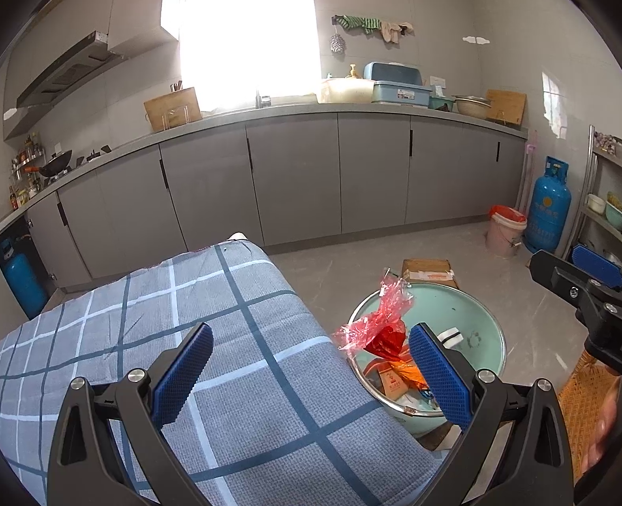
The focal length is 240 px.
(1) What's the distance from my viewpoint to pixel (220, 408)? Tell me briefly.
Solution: I'd say 20.2 cm.
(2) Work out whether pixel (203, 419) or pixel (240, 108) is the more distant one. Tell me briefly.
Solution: Pixel (240, 108), by depth.
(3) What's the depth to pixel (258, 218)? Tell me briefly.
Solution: It's about 119.3 cm away.
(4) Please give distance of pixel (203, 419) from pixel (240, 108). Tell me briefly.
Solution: I'd say 163.9 cm.
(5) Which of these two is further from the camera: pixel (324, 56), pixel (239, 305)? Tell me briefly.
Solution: That's pixel (324, 56).
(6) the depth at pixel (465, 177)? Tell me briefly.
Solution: About 129.3 cm.
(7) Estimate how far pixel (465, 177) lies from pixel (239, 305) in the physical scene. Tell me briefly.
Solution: Estimated: 156.1 cm.
